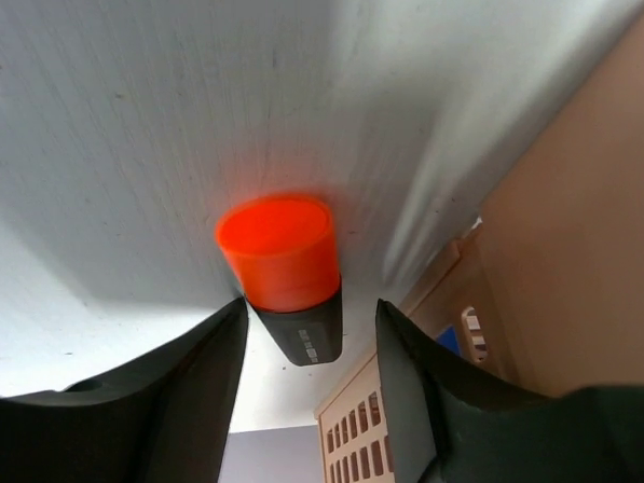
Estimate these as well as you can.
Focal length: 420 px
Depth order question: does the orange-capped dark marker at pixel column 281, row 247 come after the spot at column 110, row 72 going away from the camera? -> yes
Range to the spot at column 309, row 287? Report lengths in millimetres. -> 110 mm
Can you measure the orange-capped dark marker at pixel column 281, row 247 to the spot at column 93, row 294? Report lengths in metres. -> 0.080 m
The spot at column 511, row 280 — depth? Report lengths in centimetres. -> 9.5 cm
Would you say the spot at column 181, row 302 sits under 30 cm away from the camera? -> yes
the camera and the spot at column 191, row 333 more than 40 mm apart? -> yes
